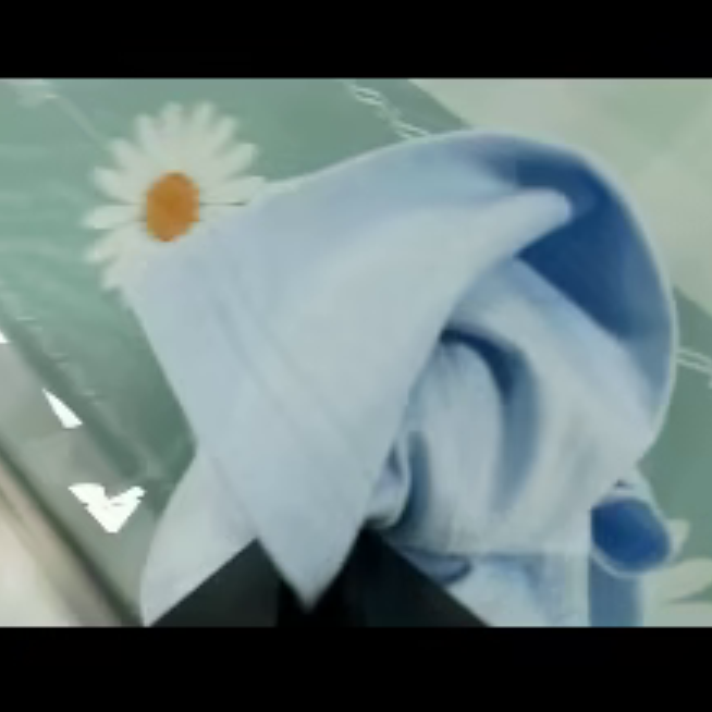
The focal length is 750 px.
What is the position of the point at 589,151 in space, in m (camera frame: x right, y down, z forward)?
(0.107, -0.094, 0.360)

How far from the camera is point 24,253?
0.45 m

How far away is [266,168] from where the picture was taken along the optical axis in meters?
0.41

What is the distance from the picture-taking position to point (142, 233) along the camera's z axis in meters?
0.43

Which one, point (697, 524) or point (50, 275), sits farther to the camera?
point (50, 275)

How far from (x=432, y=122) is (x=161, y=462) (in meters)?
0.23

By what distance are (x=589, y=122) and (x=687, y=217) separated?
0.06 metres

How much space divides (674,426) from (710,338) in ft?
0.13

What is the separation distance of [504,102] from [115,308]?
240mm

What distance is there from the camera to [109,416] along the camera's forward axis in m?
0.43

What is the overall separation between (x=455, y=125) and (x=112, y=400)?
9.53 inches

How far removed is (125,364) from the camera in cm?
43.1

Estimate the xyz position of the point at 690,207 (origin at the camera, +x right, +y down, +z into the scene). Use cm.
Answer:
(14.6, -6.5, 34.3)

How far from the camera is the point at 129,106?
0.44 m

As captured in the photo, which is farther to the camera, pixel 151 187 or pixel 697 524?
pixel 151 187

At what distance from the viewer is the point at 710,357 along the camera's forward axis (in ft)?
1.09

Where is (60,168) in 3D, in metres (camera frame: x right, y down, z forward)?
(-0.181, -0.115, 0.455)

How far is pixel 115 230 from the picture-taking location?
0.44 meters

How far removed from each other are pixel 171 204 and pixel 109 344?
0.09 meters

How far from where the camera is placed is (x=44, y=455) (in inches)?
17.36

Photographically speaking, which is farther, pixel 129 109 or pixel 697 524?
pixel 129 109
